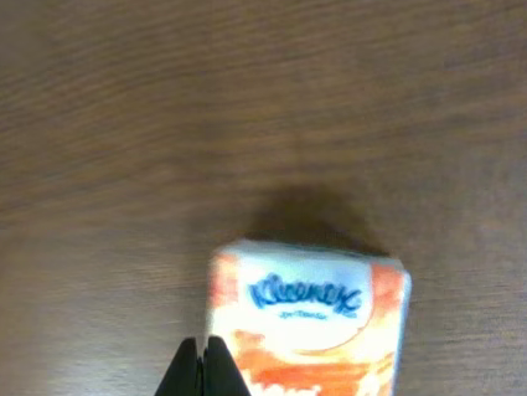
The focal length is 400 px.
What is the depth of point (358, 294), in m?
0.108
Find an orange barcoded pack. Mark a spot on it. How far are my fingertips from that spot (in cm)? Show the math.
Where the fingertips would meet: pixel (202, 358), depth ≈ 9.5 cm
Orange barcoded pack: pixel (309, 302), depth ≈ 11.0 cm
Forward = object depth - fingertip depth = 11.0 - 9.5 = 1.5 cm
Right of the fingertips ≈ 2.9 cm
Down from the fingertips ≈ -1.0 cm
Straight-line distance = sqrt(forward^2 + right^2 + down^2) = sqrt(1.5^2 + 2.9^2 + (-1.0)^2) = 3.4 cm
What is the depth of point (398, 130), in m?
0.125
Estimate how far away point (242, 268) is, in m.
0.115
